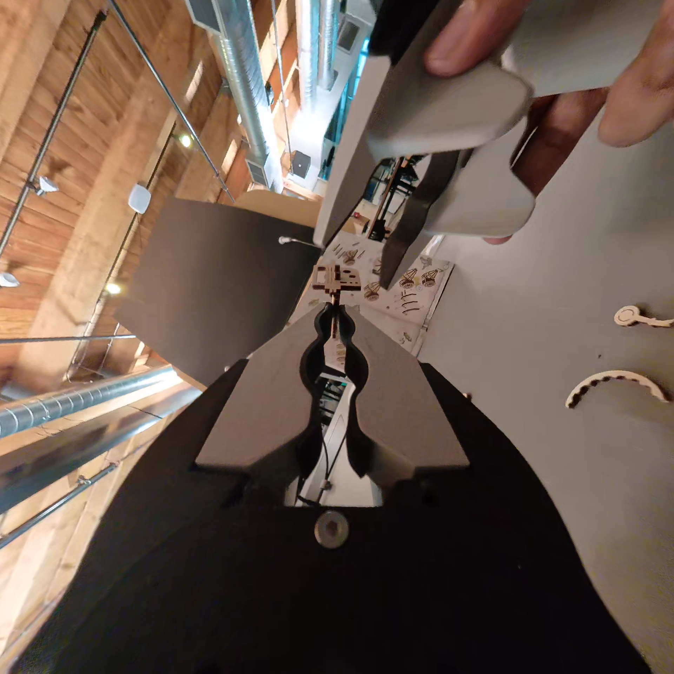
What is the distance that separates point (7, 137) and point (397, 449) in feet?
9.911

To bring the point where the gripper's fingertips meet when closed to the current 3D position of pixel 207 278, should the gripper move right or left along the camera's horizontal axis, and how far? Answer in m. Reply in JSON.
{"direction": "left", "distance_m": 0.219}

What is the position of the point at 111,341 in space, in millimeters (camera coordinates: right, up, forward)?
(-3200, -62, 4019)

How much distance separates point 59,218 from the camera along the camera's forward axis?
2.685 m

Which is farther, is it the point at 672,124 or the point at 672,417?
the point at 672,124

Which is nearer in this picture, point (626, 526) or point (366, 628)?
point (366, 628)

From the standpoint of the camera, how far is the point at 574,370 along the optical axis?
138 mm

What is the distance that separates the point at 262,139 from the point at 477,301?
5051mm

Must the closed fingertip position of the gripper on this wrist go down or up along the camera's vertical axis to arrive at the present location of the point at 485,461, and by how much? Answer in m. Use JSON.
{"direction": "down", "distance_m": 0.043}

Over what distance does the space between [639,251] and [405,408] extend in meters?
0.144

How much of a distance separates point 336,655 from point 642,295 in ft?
0.551

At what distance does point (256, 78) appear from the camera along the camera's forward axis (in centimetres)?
331.8

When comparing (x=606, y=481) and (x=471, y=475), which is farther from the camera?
(x=606, y=481)

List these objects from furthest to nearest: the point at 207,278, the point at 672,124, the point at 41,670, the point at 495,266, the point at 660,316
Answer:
the point at 207,278, the point at 495,266, the point at 672,124, the point at 660,316, the point at 41,670

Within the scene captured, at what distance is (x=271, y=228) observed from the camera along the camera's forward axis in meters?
0.442

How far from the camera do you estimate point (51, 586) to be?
4.850 metres

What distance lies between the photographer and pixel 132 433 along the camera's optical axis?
12.230 feet

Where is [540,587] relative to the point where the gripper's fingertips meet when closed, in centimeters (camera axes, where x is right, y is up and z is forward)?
(3.1, -5.3, -10.9)

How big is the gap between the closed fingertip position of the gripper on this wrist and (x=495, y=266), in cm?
17.4

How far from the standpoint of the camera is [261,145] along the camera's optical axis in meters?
4.312

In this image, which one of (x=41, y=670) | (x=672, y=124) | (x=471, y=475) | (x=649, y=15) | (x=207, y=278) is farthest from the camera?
(x=207, y=278)

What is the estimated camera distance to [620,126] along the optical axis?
10.1 cm

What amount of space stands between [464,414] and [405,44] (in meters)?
0.120

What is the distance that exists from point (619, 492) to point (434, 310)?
25.0cm

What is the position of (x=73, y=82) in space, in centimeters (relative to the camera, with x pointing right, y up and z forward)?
(-211.9, 204.8, 227.7)

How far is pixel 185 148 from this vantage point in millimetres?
3934

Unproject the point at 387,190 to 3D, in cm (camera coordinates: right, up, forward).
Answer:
(71.3, 208.5, 403.3)
